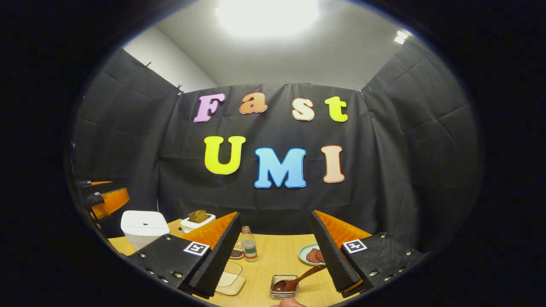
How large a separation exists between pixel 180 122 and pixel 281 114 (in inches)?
37.35

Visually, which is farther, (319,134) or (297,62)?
(297,62)

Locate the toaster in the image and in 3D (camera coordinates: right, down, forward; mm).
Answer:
[197, 221], at (-381, 370, 534)

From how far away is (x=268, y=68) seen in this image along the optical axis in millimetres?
2171

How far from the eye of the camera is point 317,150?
93.9 centimetres

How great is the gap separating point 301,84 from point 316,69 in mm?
1573

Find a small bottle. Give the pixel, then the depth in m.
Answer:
(249, 243), 0.419 m

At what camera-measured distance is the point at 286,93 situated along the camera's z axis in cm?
110.7

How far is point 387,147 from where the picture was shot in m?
0.74

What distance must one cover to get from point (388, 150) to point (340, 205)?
1.879 ft

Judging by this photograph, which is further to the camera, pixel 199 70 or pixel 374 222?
pixel 199 70

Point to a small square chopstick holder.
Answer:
(283, 286)

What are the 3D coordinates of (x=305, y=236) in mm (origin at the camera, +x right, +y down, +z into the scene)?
(188, 552, 681)

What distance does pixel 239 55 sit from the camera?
5.732ft

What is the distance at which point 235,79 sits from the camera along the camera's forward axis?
7.928 ft

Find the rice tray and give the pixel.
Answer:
(230, 281)

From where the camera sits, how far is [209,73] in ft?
6.92

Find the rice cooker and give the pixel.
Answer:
(144, 228)

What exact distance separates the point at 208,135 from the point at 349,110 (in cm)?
121.9

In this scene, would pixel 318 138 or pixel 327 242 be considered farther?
pixel 318 138

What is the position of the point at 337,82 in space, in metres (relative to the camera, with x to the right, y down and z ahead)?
(1.361, -1.794, 2.311)

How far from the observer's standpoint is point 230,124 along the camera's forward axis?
1029 mm
